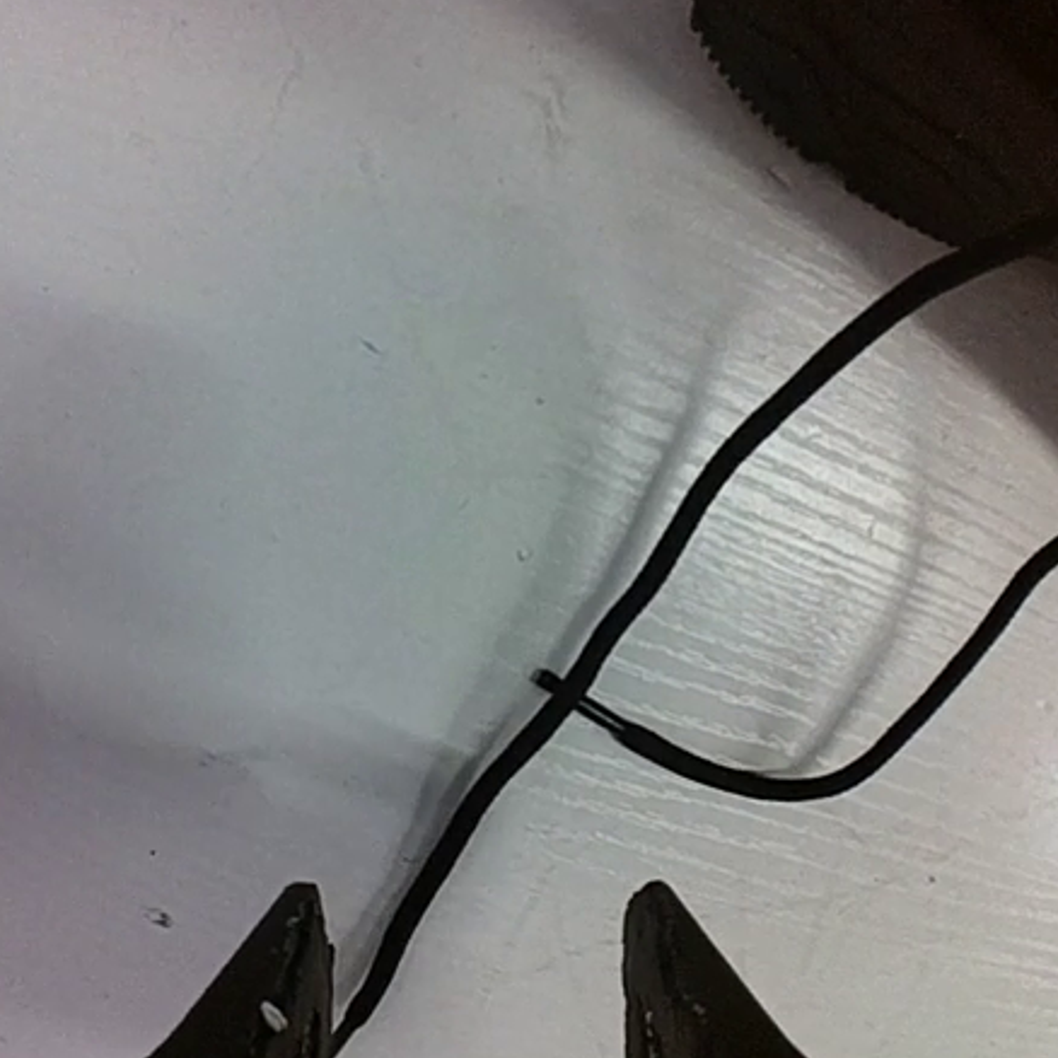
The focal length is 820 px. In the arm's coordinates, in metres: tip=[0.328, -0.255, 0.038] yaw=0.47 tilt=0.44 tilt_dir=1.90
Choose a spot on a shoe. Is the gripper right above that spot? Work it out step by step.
Shoe: at (972, 76)
Going straight down, the gripper lands at: (474, 801)
Offset right in the picture ≈ 0.066 m
Offset up in the picture ≈ 0.110 m
Picture right, in the arm's axes = (cos(yaw), sin(yaw)) = (cos(0.47), sin(0.47)) = (0.892, 0.453)
Picture up, in the arm's axes = (-sin(yaw), cos(yaw)) = (-0.453, 0.892)
Move = offset right × picture right + offset up × picture up = 0.066 × (0.892, 0.453) + 0.110 × (-0.453, 0.892) = (0.009, 0.128) m
New position = tip + move = (0.328, -0.255) + (0.009, 0.128) = (0.337, -0.127) m
Distance to move = √(0.009² + 0.128²) = 0.128 m
Lined up (within 0.02 m)? 0.128 ≥ 0.02, so no
